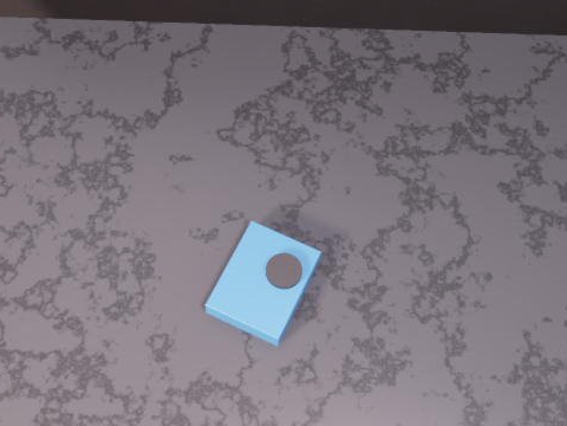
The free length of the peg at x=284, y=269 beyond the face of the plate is 0.6 centimeters.
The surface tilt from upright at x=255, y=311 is 90°.
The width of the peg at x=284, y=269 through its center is 3.6 centimeters.
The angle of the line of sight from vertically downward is 27°.
